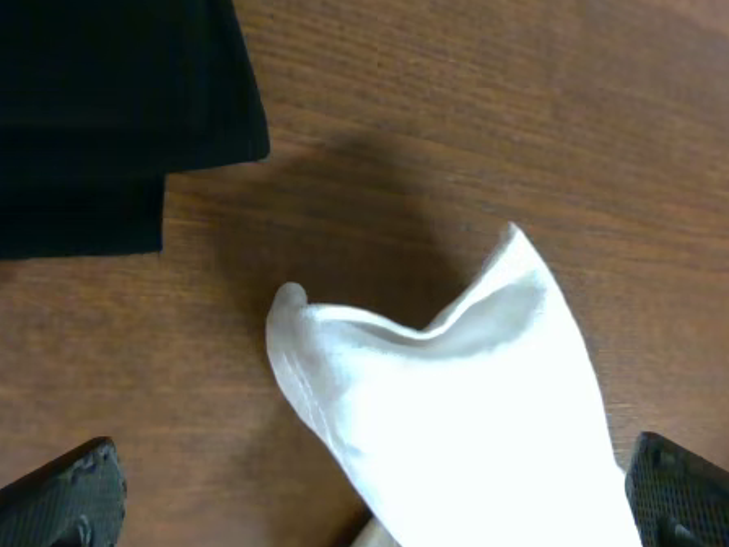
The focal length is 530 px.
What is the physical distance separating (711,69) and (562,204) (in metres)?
0.099

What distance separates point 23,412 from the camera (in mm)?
130

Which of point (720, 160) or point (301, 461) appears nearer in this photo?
point (301, 461)

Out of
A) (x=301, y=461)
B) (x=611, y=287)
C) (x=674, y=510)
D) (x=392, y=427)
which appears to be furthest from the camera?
(x=611, y=287)

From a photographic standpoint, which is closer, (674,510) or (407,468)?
(674,510)

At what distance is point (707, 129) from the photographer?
0.218 metres

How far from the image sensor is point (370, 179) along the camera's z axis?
0.161 metres

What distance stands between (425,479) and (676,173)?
0.544 feet

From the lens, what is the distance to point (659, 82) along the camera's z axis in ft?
0.673

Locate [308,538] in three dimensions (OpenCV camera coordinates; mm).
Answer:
(-17, 81, 161)

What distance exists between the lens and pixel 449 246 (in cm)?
17.4

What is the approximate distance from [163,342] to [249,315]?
24 mm

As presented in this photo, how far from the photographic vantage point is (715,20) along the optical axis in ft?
0.707

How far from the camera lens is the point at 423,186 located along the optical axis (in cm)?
16.8

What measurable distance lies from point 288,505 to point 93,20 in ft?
0.438

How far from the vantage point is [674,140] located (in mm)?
211

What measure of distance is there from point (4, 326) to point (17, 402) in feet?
0.062

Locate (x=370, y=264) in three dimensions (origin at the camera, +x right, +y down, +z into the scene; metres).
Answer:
(0.002, -0.003, 0.163)

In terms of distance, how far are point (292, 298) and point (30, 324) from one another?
2.53 inches

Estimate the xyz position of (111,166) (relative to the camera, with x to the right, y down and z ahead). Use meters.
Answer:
(-0.044, -0.018, 0.093)

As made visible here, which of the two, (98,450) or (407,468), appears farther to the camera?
(407,468)

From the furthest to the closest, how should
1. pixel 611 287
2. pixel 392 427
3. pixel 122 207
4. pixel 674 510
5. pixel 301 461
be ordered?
1. pixel 611 287
2. pixel 301 461
3. pixel 392 427
4. pixel 122 207
5. pixel 674 510

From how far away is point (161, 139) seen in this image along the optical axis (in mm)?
94
